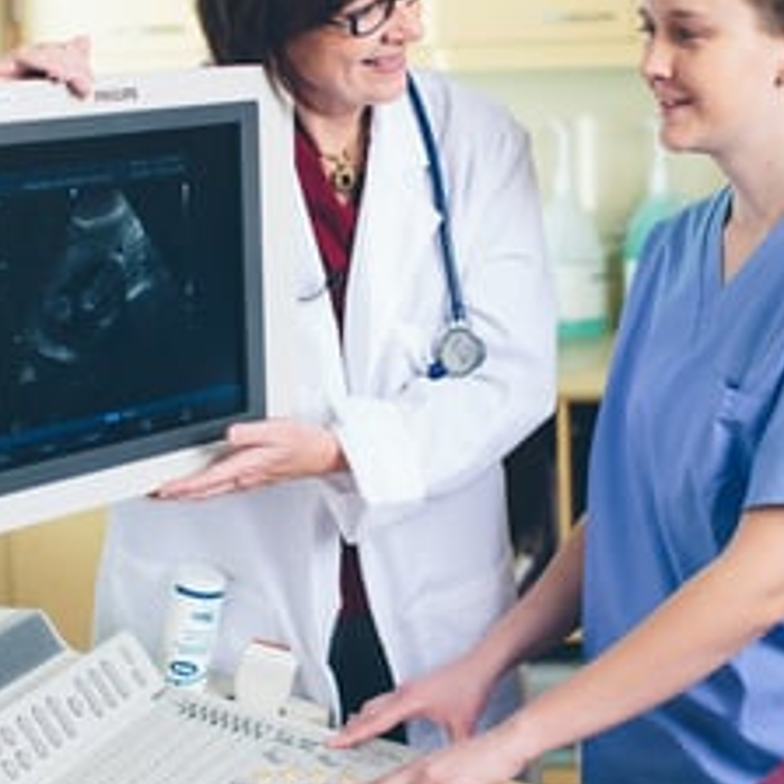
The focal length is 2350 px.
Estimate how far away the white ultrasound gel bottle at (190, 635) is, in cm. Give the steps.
Opposite edges: (202, 568), (182, 688)
Physical size ≈ 9.6 cm
Size in pixels = √((202 − 182)² + (688 − 568)²) = 122 px
Distance from the camera = focal length × physical size ÷ size in pixels = 2350 × 9.6 ÷ 122 = 184.9 cm
